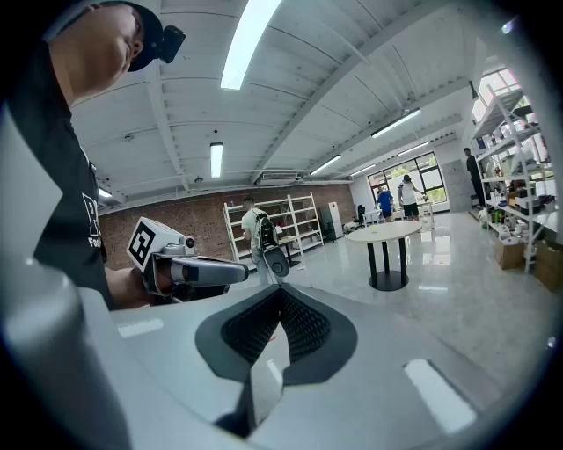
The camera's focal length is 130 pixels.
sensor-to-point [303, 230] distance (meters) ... 5.3
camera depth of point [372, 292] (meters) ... 1.5
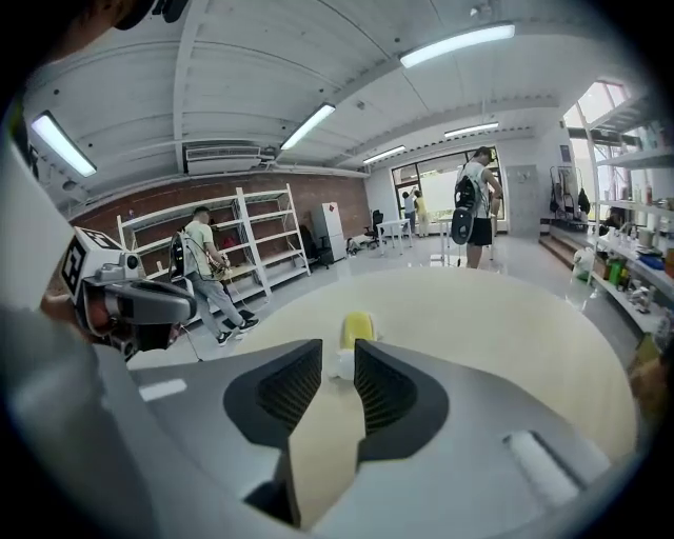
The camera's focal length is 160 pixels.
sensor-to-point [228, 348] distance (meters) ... 1.5
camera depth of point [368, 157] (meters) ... 4.4
